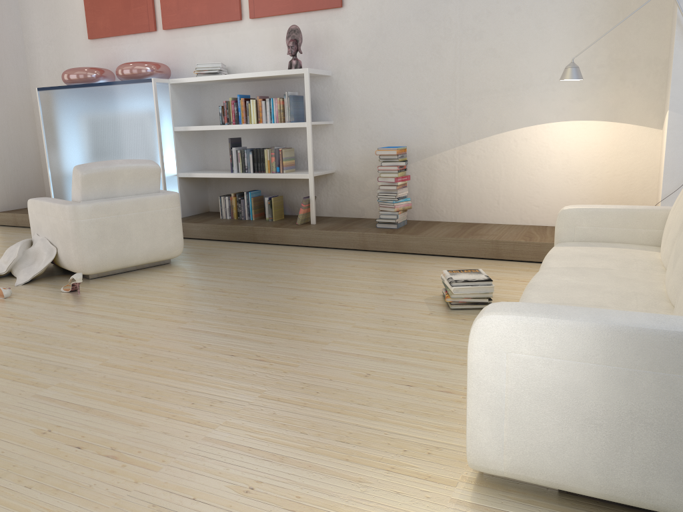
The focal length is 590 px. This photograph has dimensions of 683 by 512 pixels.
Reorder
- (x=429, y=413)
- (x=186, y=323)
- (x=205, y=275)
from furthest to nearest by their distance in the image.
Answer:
(x=205, y=275) > (x=186, y=323) > (x=429, y=413)

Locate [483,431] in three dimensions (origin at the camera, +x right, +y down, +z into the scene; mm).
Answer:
(402, 497, 1678)

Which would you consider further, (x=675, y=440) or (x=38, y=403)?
(x=38, y=403)

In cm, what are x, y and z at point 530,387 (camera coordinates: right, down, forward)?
(51, 35, 159)

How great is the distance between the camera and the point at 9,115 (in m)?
7.18

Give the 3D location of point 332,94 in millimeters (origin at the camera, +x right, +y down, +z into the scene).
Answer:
(-86, -1543, 5644)

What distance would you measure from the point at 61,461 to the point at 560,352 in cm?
164

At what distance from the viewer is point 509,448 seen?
5.43 ft

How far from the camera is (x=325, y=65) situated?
561 cm

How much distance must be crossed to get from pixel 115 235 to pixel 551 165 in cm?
351

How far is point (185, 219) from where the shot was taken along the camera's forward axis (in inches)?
240

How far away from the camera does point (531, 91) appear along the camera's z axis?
4.86 metres

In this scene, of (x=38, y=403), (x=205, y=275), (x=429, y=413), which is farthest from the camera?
(x=205, y=275)

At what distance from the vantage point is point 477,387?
65.3 inches

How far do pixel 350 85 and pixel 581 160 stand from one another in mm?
2173

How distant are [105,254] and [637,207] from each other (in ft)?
11.6

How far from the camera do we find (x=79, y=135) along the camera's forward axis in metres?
6.28

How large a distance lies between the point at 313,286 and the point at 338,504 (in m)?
2.37

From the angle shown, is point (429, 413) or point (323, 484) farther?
point (429, 413)

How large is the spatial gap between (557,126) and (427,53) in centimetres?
128

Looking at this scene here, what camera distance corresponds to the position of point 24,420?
2.28m

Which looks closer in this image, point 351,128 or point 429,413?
point 429,413

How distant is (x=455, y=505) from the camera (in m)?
1.69
